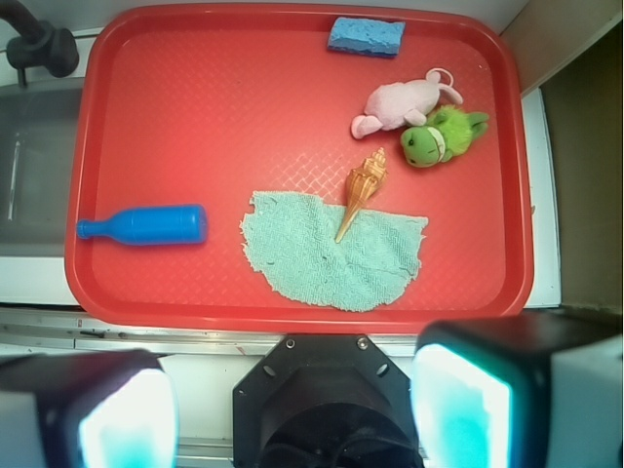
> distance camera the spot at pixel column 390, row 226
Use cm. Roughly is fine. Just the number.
28
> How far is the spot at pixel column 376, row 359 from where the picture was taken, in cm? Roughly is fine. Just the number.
26
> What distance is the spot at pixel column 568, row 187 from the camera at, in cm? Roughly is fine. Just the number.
28
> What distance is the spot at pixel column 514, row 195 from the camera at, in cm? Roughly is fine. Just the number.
28
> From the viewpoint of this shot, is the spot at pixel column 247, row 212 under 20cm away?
no
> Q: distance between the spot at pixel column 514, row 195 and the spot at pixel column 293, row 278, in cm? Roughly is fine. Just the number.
21
